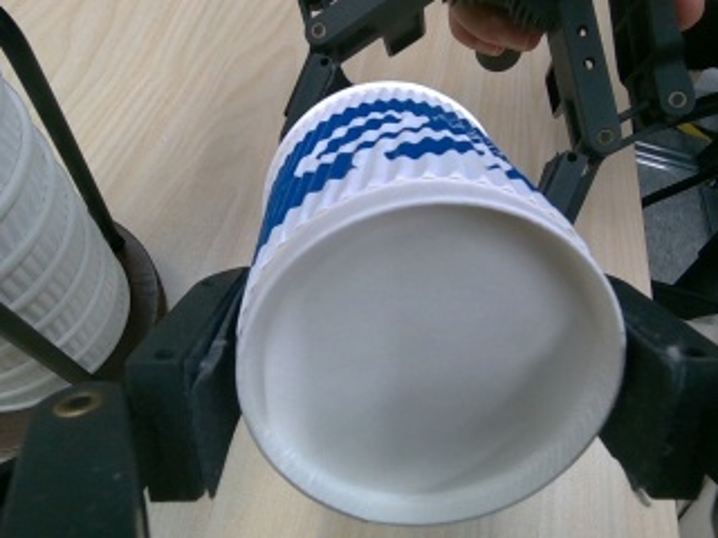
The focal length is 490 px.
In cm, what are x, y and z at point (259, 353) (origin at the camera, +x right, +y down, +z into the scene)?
(-1.5, 1.2, 7.2)

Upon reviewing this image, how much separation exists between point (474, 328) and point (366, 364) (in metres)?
0.02

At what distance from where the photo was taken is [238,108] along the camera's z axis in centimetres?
28.7

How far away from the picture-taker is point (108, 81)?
283mm

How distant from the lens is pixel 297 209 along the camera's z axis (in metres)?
0.07

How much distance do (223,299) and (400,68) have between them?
0.938 ft

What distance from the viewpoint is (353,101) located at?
0.10 meters

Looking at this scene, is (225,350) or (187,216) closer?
(225,350)

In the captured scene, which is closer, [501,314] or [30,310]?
[501,314]

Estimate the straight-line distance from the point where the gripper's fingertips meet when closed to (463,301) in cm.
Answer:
4.2

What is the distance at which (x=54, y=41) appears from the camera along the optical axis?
295 mm

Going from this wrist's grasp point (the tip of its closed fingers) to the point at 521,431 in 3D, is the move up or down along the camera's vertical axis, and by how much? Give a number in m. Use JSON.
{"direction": "down", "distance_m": 0.019}

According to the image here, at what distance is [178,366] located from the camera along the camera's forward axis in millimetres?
65

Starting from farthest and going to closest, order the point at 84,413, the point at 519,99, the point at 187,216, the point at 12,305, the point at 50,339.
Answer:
the point at 519,99 → the point at 187,216 → the point at 50,339 → the point at 12,305 → the point at 84,413

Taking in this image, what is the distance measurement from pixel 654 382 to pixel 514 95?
302mm

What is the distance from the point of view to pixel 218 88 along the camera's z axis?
0.29 metres

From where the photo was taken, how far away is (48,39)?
0.29 meters

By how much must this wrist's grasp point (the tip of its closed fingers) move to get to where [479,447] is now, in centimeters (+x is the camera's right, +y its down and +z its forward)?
(1.0, 2.2, -3.3)

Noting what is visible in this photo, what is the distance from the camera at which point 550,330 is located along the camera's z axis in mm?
74

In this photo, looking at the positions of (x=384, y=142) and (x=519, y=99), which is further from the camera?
(x=519, y=99)

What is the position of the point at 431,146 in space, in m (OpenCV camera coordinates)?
(0.011, -0.019, 0.075)

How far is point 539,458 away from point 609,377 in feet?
0.06

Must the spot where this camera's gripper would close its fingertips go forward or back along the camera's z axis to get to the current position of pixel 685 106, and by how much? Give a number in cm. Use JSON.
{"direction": "forward", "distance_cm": 3.1}

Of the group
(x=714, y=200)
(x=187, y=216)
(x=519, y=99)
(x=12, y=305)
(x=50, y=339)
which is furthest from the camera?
(x=714, y=200)

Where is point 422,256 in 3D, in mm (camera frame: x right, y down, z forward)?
(9, -2, 69)

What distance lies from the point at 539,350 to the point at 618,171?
0.28m

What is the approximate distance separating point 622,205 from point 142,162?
0.908ft
